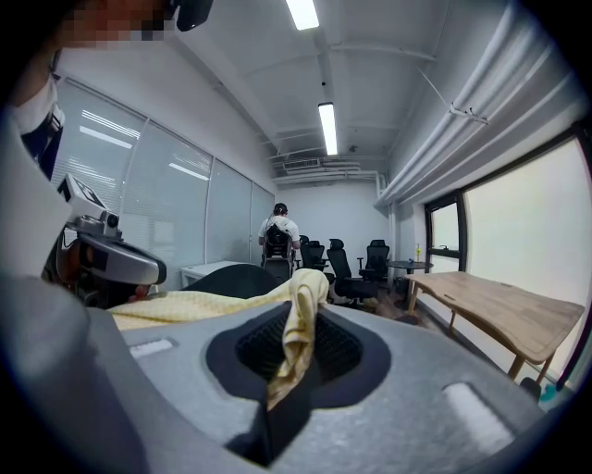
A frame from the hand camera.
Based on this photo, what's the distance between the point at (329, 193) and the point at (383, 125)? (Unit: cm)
214.6 centimeters
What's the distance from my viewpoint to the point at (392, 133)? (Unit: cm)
235.3 centimeters
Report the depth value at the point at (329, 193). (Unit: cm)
385.3 centimeters
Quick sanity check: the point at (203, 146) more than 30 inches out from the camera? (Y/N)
Y
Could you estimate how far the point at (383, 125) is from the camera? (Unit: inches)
85.7 inches
